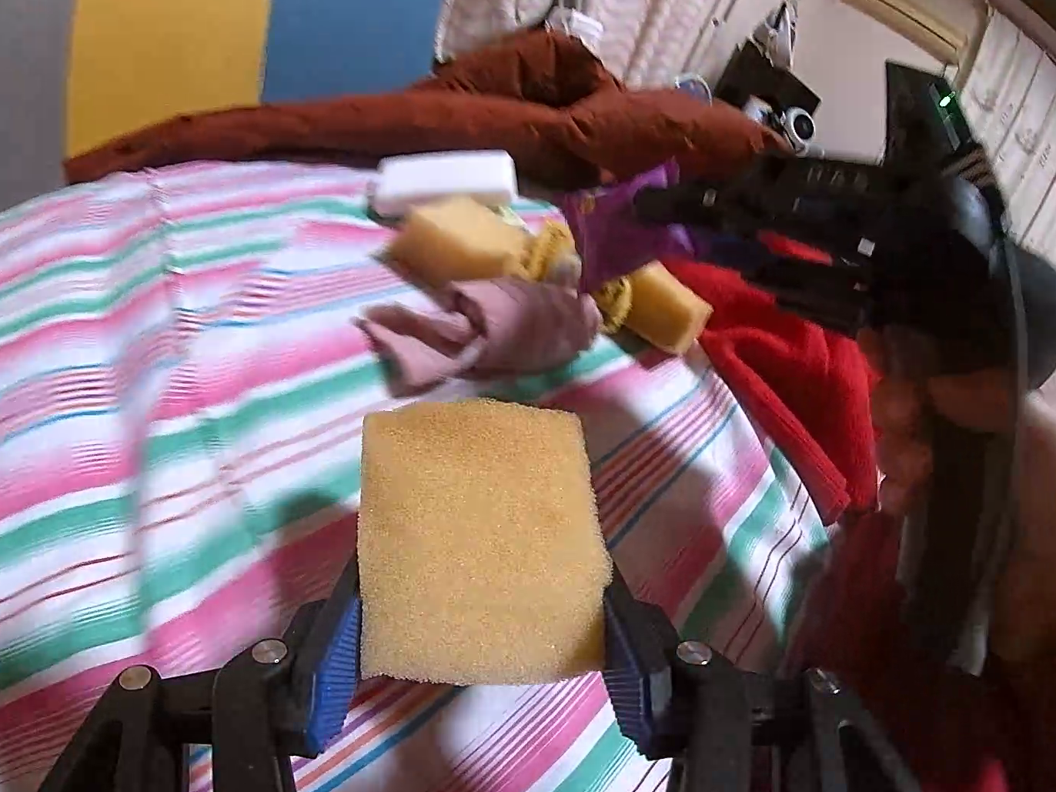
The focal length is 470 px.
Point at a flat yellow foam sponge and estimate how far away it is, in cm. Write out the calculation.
Location: (479, 552)
Edges: (357, 542), (603, 542)
Size in the image = 603 - 357 = 246 px
Physical size ≈ 5.3 cm
Distance from the camera = focal length * physical size / size in the image = 470 * 5.3 / 246 = 10.1 cm
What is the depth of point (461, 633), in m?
0.088
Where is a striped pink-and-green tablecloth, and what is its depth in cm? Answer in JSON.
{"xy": [105, 389], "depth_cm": 16.0}
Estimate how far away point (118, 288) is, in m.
0.195
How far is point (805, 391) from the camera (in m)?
0.252
